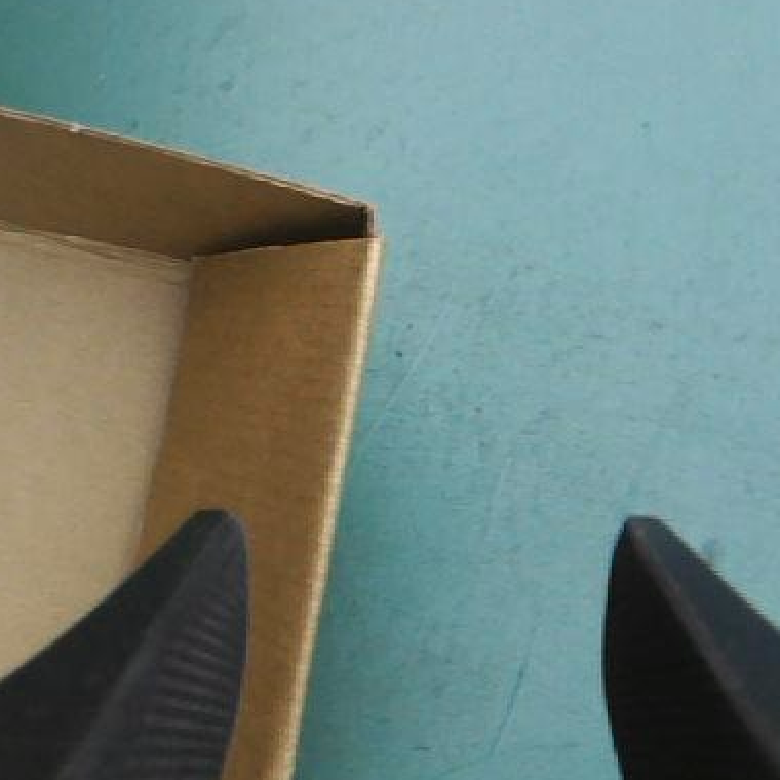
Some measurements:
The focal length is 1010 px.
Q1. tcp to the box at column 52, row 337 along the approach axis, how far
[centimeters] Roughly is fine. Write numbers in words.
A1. Nineteen centimetres.

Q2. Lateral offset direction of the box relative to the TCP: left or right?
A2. Left.

